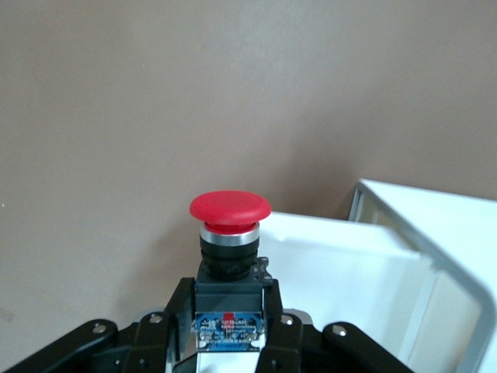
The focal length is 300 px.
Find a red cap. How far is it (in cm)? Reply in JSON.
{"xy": [228, 211], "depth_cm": 13.8}
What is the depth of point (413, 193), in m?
0.391
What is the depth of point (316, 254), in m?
0.249
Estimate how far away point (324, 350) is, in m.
0.105
